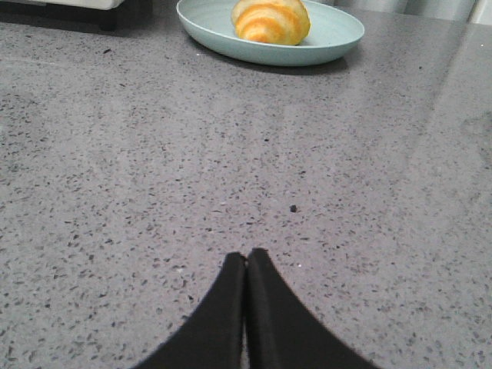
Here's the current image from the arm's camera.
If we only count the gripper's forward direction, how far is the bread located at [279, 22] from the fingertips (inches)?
~11.7 in

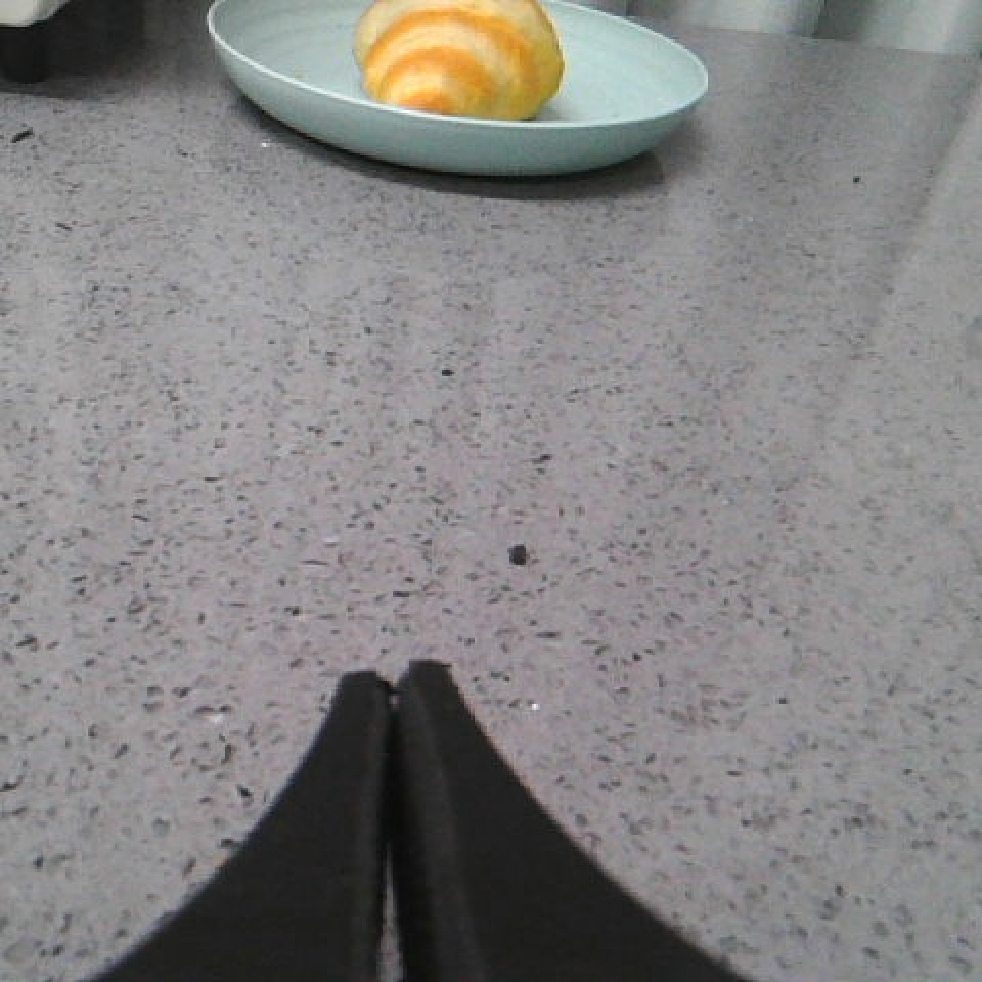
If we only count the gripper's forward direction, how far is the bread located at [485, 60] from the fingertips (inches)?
~11.8 in

